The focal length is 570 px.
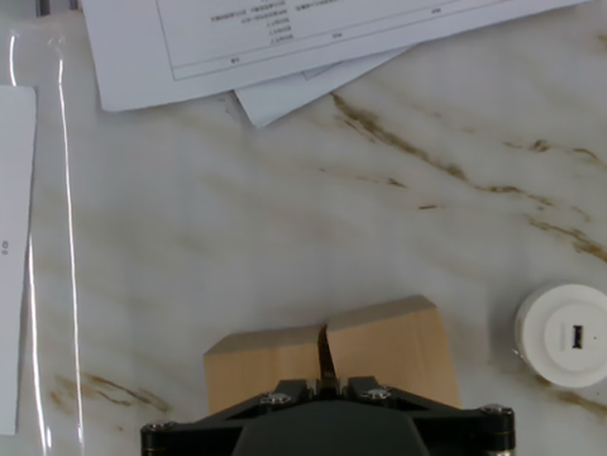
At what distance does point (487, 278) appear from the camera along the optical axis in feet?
1.13

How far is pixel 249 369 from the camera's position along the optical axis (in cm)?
29.0

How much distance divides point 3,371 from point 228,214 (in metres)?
0.17

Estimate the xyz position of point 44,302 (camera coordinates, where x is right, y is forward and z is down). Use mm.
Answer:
(-158, 360, 45)

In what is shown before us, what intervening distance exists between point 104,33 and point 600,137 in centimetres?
30.9

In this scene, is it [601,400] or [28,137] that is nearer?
[601,400]

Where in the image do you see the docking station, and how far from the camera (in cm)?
[572, 336], 31.9 cm

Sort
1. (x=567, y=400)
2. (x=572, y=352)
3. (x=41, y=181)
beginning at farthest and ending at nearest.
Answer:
1. (x=41, y=181)
2. (x=567, y=400)
3. (x=572, y=352)

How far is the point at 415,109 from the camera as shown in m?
0.35

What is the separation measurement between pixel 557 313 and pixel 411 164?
122 mm

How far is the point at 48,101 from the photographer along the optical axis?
362 millimetres

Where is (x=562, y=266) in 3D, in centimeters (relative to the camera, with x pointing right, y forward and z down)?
(15.8, 34.1, 2.3)

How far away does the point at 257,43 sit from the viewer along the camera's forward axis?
353mm

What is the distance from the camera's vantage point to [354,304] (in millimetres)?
349

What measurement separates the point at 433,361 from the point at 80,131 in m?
0.25

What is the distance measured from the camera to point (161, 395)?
1.163 ft

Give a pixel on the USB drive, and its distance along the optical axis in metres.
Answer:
(328, 357), 0.296 metres

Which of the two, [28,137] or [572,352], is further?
[28,137]

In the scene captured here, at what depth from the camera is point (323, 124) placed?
1.157 ft
